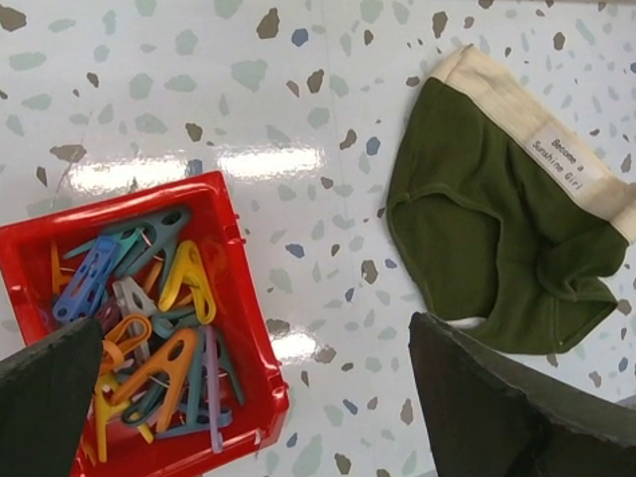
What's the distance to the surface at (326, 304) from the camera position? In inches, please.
About 15.7 in
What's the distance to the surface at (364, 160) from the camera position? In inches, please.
About 16.4 in
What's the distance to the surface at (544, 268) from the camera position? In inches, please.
About 18.1 in
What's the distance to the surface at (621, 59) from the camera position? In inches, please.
About 21.7 in
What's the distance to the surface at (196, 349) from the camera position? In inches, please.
About 12.3 in
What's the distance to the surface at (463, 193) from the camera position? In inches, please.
About 17.5 in
